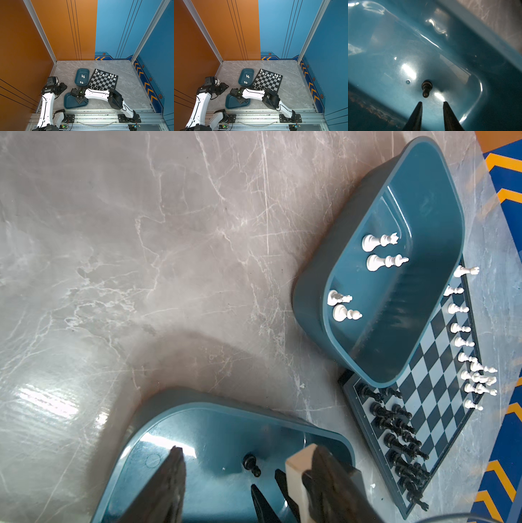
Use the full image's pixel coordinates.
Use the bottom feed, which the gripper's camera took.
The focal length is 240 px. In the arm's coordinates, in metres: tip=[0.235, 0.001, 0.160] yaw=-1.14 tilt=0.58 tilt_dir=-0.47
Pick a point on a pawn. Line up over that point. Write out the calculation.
Pawn: pixel (251, 464)
Where the gripper would land: (174, 362)
Offset right in the picture: about 0.078 m
Offset up in the picture: about -0.116 m
Picture right, in the arm's axes = (cos(yaw), sin(yaw)) = (cos(-1.14), sin(-1.14)) = (0.418, -0.909)
Picture up, in the arm's axes = (-sin(yaw), cos(yaw)) = (0.909, 0.418)
Move = offset right * picture right + offset up * picture up = 0.078 * (0.418, -0.909) + (-0.116) * (0.909, 0.418) = (-0.073, -0.119) m
Target = tip + move = (0.235, 0.001) + (-0.073, -0.119) = (0.162, -0.118) m
Distance to move = sqrt((-0.073)^2 + (-0.119)^2) = 0.140 m
Lined up already (within 0.02 m)? 0.140 >= 0.02, so no
